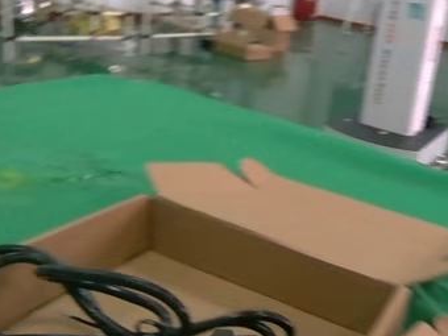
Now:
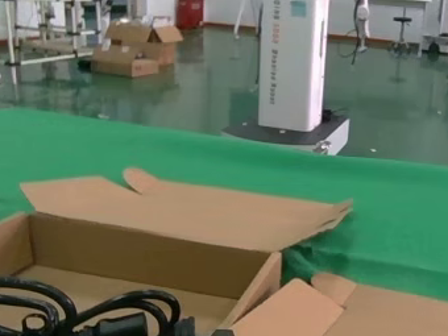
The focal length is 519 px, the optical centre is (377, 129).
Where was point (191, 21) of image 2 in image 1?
[305, 13]
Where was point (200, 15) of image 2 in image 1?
[314, 7]
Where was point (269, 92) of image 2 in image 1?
[374, 92]
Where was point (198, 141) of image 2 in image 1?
[313, 138]
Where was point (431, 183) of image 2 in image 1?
out of view
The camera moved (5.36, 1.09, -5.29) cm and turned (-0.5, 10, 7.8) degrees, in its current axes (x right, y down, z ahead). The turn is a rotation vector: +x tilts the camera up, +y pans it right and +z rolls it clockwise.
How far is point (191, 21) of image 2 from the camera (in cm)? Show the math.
Same point in image 1: (305, 13)
Lens distortion: small
Without the rotation = (305, 13) rotated by (0.5, -10, -7.8) degrees = (193, 21)
Parallax in x = 193 - 191 = 2 px, too small to triangulate
Estimated depth ≈ 688.7 cm
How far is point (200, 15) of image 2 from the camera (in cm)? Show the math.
Same point in image 1: (314, 7)
Lens distortion: small
Without the rotation = (314, 7) rotated by (0.5, -10, -7.8) degrees = (202, 14)
Parallax in x = 202 - 200 = 2 px, too small to triangulate
Estimated depth ≈ 697.7 cm
